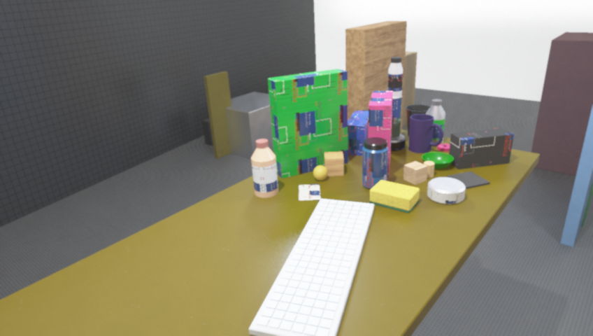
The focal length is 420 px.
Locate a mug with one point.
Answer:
[422, 134]

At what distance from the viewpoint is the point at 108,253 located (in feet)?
2.862

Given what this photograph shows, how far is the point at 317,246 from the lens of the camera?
0.829 meters

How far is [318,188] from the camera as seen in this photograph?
1.094 meters

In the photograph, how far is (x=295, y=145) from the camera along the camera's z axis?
114.5cm

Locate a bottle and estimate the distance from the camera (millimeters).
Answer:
[264, 170], 1035 millimeters

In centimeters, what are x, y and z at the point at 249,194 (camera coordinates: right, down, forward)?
(-12.3, 6.8, 108.8)

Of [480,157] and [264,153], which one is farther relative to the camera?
[480,157]

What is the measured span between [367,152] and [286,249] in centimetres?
33.8

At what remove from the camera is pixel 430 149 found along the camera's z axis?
128.7cm

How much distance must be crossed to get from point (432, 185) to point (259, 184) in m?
0.423

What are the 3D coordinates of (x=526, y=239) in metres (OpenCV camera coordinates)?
(1.316, 0.411, 2.399)

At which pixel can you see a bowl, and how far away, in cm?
(438, 159), 120.8 cm

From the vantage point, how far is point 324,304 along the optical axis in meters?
0.673

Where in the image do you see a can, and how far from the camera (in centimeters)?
[446, 190], 97.2 centimeters

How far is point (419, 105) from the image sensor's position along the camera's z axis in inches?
56.03

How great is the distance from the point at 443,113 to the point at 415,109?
135mm

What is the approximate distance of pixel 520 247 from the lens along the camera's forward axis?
7.657 ft

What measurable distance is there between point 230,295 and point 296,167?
0.507m

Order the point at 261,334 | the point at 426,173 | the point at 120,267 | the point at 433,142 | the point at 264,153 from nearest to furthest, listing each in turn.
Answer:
the point at 261,334 < the point at 120,267 < the point at 264,153 < the point at 426,173 < the point at 433,142

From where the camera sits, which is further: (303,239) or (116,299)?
(303,239)
